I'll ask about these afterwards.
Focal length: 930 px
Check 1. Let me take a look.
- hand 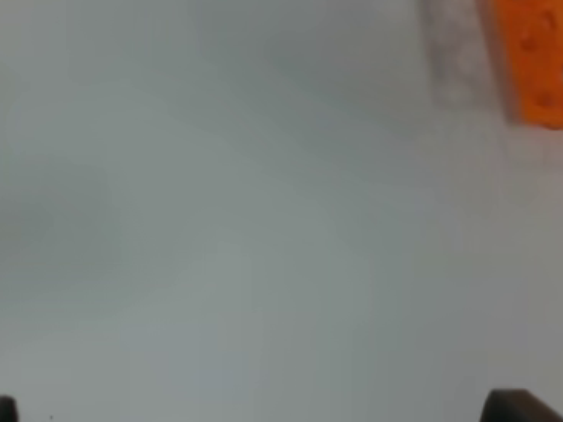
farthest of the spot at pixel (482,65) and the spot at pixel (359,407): the spot at pixel (482,65)
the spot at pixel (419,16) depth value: 49.5 centimetres
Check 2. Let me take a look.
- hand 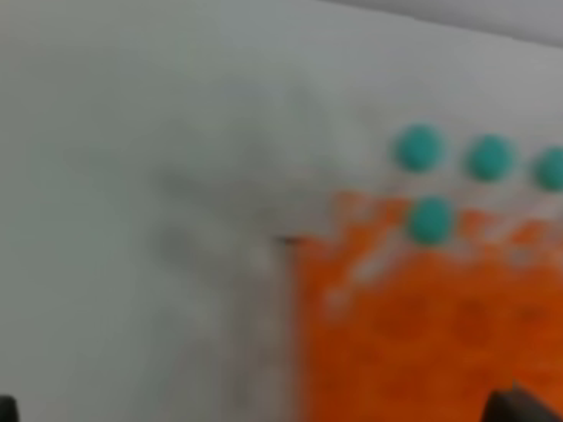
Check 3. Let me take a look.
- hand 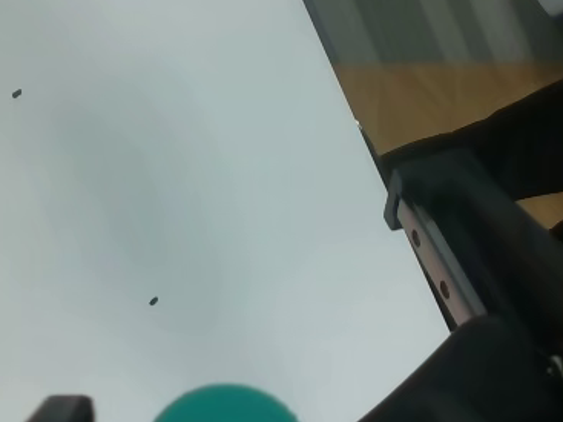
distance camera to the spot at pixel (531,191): 155.1 centimetres
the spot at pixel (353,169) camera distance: 70.9 centimetres
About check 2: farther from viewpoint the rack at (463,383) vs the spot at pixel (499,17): the spot at pixel (499,17)
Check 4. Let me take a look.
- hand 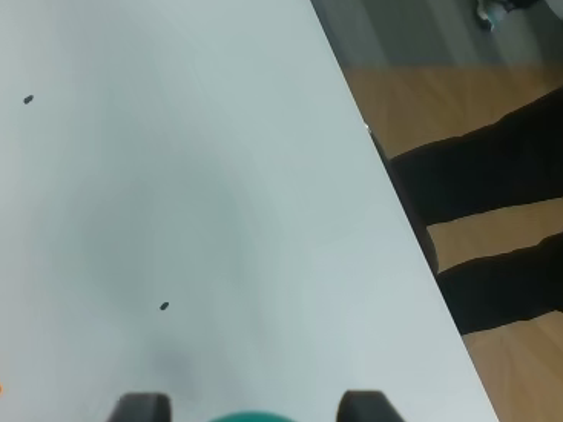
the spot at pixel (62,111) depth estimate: 47.8 centimetres
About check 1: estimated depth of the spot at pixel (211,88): 45.0 centimetres
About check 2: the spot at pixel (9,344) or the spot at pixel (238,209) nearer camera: the spot at pixel (9,344)
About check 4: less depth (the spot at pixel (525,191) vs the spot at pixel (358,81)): the spot at pixel (525,191)
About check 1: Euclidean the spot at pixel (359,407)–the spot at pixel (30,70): 22.2 centimetres
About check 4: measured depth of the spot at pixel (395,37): 286.8 centimetres
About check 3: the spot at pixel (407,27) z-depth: 301.3 centimetres
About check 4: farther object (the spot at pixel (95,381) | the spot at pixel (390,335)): the spot at pixel (390,335)
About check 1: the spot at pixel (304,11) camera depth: 48.7 centimetres
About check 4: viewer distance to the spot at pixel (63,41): 50.0 centimetres
